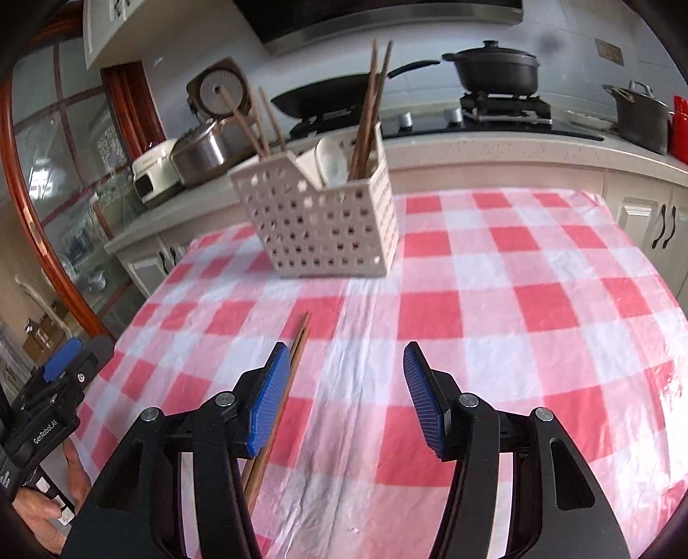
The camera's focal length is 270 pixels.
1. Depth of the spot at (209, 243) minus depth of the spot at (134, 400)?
30.5 cm
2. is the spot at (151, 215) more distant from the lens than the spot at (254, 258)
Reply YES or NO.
YES
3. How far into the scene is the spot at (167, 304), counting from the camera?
37.2 cm
